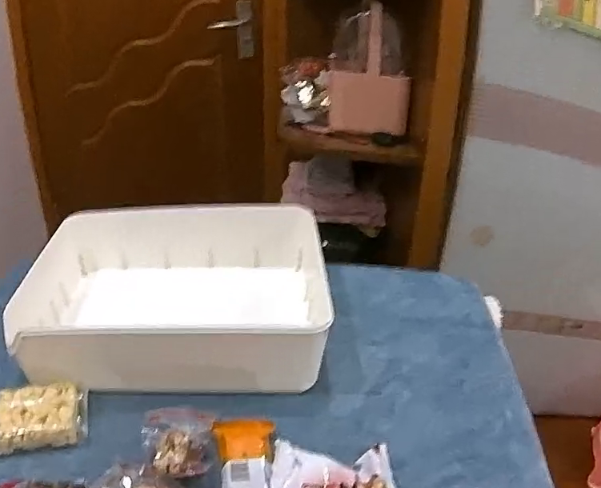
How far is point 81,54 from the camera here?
4.772ft

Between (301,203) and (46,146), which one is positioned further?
(46,146)

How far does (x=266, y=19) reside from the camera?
55.24 inches

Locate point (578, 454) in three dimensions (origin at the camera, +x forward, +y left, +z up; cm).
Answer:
(118.7, -84.9, -55.9)

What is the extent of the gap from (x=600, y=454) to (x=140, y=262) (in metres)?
1.272

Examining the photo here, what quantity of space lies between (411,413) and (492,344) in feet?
0.530

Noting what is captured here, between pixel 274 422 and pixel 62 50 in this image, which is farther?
pixel 62 50

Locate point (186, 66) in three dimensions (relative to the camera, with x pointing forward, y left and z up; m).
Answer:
(1.490, 0.344, 0.592)

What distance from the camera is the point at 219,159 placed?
1646 mm

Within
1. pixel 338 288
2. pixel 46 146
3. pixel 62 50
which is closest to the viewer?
pixel 338 288

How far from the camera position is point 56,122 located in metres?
1.568

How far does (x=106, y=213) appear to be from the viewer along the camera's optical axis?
59.5 centimetres

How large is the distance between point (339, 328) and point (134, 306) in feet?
0.805

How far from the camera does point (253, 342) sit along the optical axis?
40.9 cm

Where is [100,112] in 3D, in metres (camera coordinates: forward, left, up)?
(1.559, 0.663, 0.486)

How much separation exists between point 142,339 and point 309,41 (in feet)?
4.140

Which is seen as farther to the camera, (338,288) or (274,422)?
(338,288)

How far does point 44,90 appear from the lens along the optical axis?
1507 millimetres

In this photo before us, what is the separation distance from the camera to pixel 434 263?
107.1 centimetres

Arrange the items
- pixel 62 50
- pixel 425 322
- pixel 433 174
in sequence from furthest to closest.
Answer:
1. pixel 62 50
2. pixel 433 174
3. pixel 425 322

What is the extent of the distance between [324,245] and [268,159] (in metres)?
0.470

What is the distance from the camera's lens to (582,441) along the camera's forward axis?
1.231 m

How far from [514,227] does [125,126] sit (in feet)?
4.102
